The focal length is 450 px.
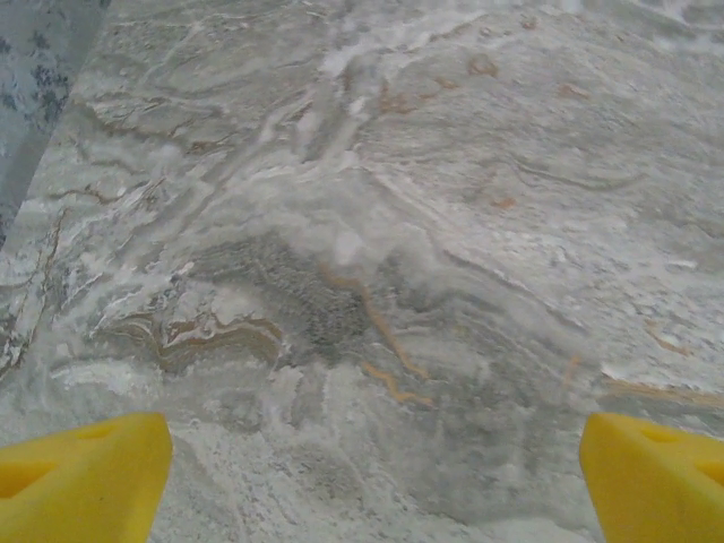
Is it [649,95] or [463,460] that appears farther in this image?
[649,95]

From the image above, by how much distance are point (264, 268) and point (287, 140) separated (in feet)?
0.219

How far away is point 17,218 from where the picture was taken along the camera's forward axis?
229 millimetres

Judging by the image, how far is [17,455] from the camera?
0.072m

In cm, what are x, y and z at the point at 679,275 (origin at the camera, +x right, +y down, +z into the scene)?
(11.0, 0.1, 15.6)

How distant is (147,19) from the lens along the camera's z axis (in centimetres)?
27.3

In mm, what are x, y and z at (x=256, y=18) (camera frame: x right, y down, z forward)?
(-64, -146, 253)

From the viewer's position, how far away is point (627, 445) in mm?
77

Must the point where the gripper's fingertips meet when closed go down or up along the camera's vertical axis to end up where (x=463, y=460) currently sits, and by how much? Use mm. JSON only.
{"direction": "down", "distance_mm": 28}

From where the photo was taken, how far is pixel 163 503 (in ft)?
0.523

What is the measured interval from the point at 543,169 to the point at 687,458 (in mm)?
135

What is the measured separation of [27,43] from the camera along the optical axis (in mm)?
296

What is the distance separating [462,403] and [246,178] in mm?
139

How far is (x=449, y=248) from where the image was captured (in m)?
0.176

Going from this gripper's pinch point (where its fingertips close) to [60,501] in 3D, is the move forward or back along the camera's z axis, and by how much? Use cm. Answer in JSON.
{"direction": "back", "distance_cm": 3.0}

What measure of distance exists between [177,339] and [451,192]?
0.130 m

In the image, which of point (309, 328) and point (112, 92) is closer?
point (309, 328)

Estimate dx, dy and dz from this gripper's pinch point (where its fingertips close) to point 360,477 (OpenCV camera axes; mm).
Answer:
(-4, 35, 58)

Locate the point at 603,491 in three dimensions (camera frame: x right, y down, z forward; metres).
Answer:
(0.046, 0.043, 0.085)

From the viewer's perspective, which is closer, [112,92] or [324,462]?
[324,462]

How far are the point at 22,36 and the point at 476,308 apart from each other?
34.4 cm

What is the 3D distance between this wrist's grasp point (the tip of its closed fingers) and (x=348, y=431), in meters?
0.068

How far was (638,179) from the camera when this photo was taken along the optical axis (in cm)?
17.2

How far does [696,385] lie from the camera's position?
142 millimetres

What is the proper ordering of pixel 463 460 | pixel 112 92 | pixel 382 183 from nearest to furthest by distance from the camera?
pixel 463 460
pixel 382 183
pixel 112 92

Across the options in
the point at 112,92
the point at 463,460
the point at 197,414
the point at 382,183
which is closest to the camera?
the point at 463,460
